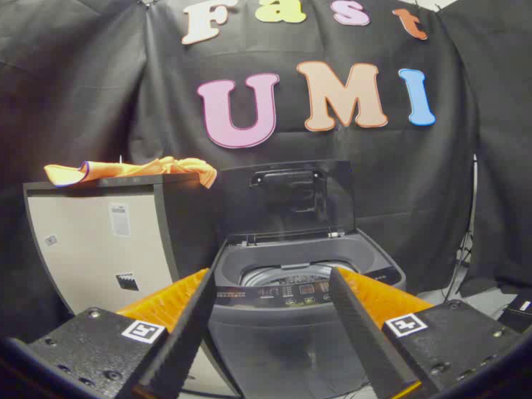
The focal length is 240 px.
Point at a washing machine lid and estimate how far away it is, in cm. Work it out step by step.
Pixel: (286, 199)
Opposite edges: (223, 205), (352, 195)
Size in the image = √((352 − 223)² + (205 − 195)²) = 129 px
Actual size ≈ 34.4 cm
Distance = focal length × actual size ÷ size in the image = 240 × 34.4 ÷ 129 = 64.0 cm
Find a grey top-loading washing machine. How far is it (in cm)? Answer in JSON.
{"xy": [289, 233], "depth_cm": 60.7}
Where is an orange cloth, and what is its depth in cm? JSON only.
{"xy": [85, 172], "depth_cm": 26.3}
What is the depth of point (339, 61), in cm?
78.0
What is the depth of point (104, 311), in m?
0.064
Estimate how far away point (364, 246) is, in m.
0.501
